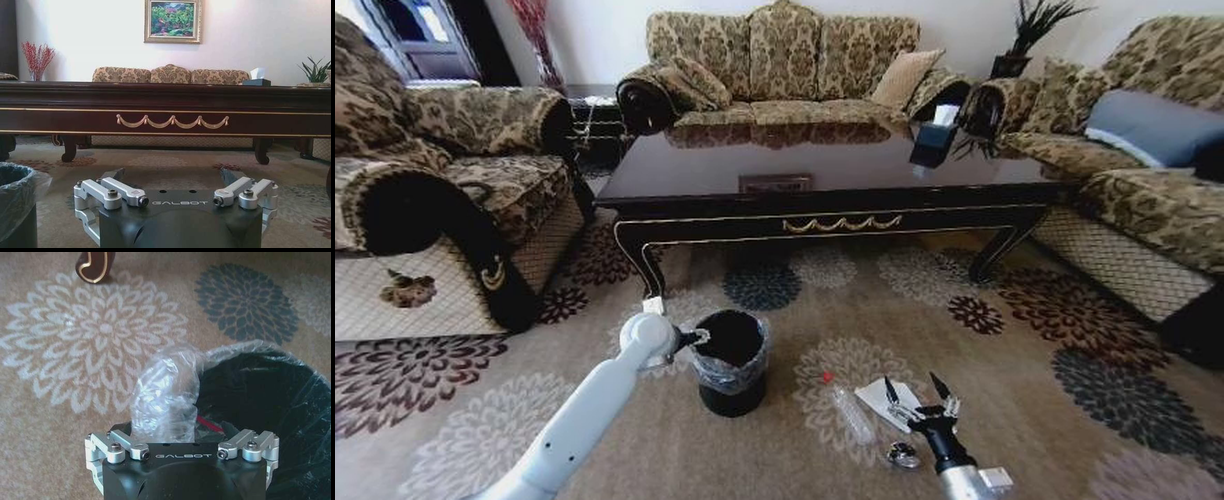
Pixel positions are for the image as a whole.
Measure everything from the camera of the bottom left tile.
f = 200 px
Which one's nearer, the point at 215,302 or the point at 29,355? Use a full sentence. Weighing the point at 215,302 against the point at 29,355 for camera distance, the nearer is the point at 29,355.
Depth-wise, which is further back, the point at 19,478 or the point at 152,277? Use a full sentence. Of the point at 19,478 and the point at 152,277, the one farther from the camera is the point at 152,277.
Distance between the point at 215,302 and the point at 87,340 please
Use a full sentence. distance from the point at 215,302 to the point at 87,340 is roughly 40.7 centimeters
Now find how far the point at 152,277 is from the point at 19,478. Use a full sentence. The estimated distance from the point at 152,277 to the point at 19,478 is 60.1 centimeters.
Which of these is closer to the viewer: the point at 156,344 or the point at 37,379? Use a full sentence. Of the two, the point at 156,344 and the point at 37,379, the one nearest the camera is the point at 37,379.
